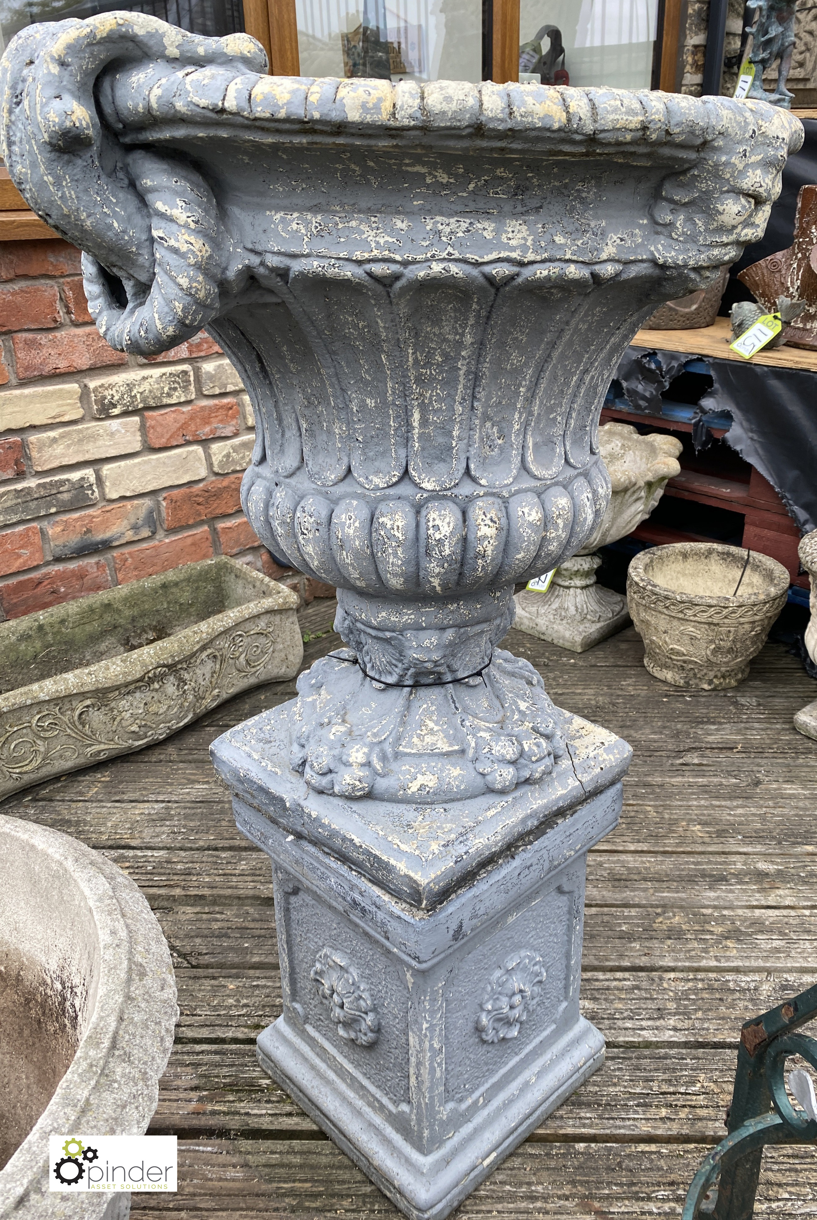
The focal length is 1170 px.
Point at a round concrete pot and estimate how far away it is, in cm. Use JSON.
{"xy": [703, 610], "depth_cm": 227.0}
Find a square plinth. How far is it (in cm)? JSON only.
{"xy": [412, 831], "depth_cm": 129.1}
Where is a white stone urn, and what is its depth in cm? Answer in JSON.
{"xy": [624, 511], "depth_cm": 245.1}
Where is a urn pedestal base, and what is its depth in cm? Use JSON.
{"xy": [573, 608], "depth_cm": 262.9}
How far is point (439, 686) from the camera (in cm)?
137.7
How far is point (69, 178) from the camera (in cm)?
106.4
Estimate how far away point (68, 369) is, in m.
2.23
